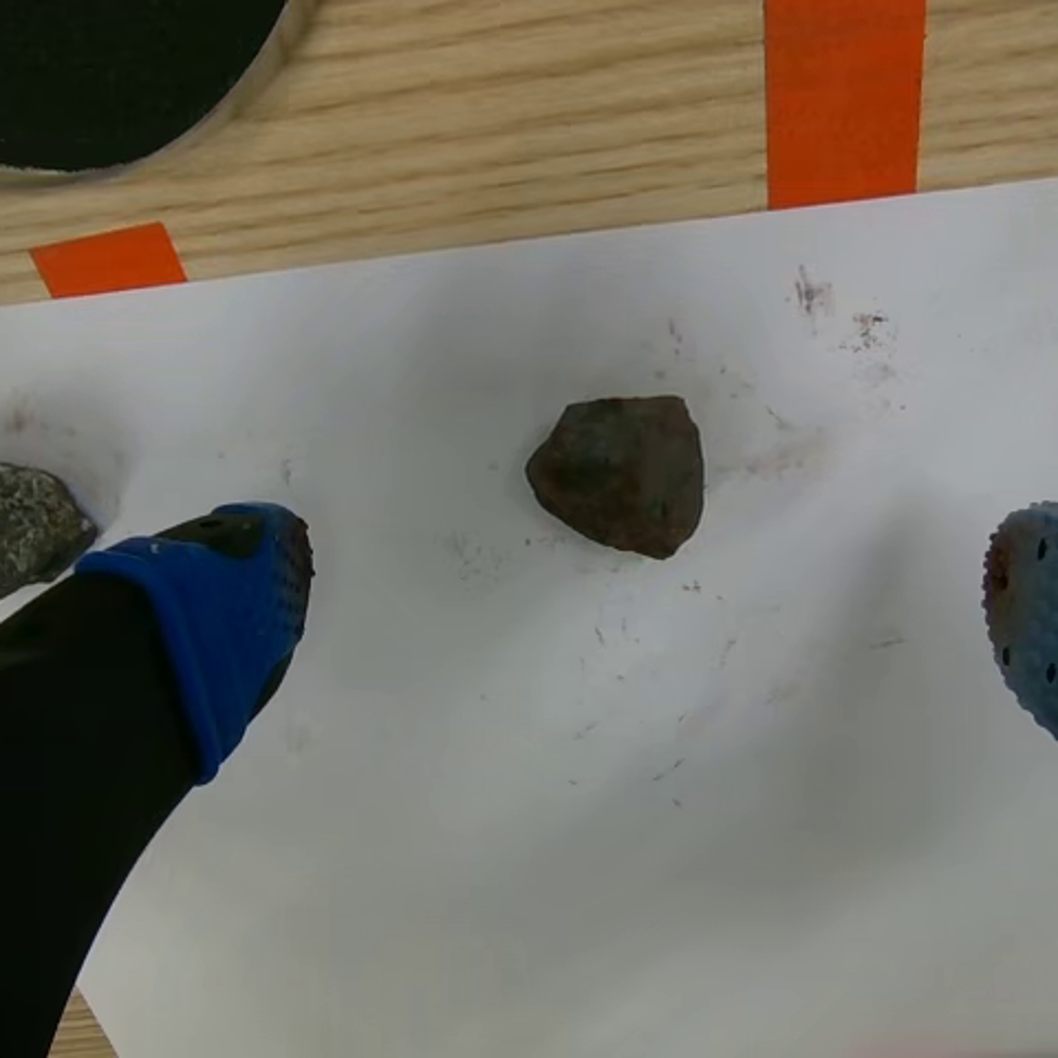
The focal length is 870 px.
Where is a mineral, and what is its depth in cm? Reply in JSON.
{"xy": [616, 470], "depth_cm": 11.8}
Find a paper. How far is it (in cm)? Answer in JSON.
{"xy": [589, 858], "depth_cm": 17.7}
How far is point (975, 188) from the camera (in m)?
0.118
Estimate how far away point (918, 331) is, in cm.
12.7
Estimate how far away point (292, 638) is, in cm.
10.8
